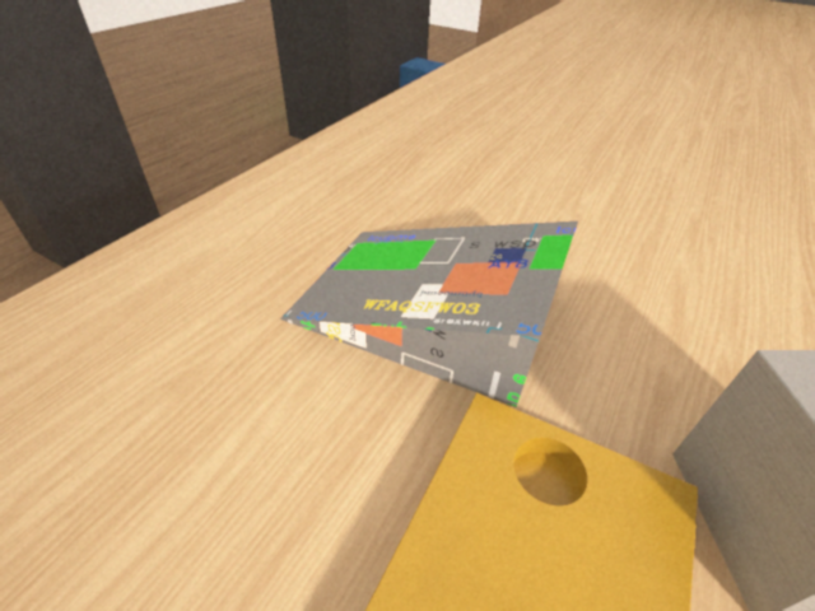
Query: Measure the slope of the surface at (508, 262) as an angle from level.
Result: 20 deg
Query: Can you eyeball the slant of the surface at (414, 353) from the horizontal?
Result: 90 deg
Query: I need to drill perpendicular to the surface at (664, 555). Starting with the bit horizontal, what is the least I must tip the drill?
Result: 90 deg
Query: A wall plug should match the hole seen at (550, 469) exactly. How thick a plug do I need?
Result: 3 cm
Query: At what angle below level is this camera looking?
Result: 43 deg
